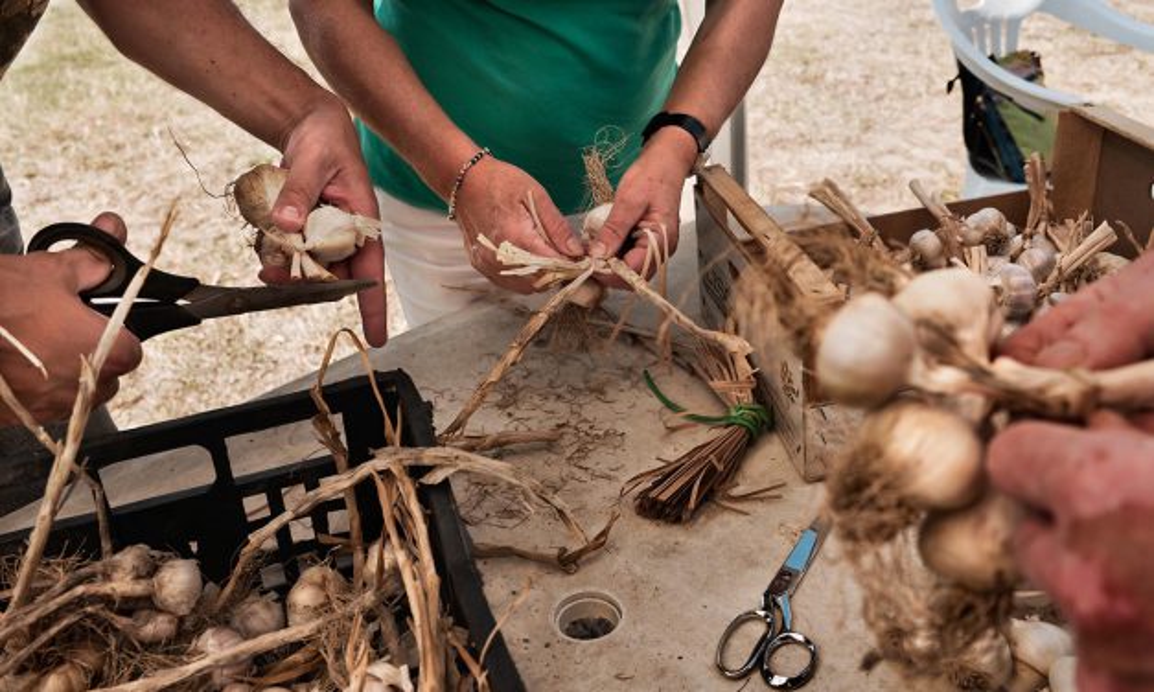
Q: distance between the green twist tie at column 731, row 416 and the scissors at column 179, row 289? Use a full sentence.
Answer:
From the green twist tie at column 731, row 416 to the scissors at column 179, row 289 it is 38.2 cm.
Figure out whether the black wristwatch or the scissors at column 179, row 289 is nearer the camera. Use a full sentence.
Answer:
The nearer to the camera, of the scissors at column 179, row 289 and the black wristwatch, is the scissors.
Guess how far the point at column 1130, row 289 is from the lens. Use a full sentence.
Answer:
By my estimate, the point at column 1130, row 289 is 75.1 cm from the camera.
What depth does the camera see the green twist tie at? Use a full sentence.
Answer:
From the lens, the green twist tie is about 109.7 cm away.
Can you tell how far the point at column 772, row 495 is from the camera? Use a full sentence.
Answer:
The point at column 772, row 495 lies at roughly 105.6 cm from the camera.
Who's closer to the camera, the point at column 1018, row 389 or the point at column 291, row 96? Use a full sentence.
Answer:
Comparing the point at column 1018, row 389 and the point at column 291, row 96, the smaller distance from the camera belongs to the point at column 1018, row 389.
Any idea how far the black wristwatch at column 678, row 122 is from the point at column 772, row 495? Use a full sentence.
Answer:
Going straight from the black wristwatch at column 678, row 122 to the point at column 772, row 495 covers 31.9 cm.
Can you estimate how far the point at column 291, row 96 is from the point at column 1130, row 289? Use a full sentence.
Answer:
Between the point at column 1130, row 289 and the point at column 291, row 96, the distance is 66.2 cm.
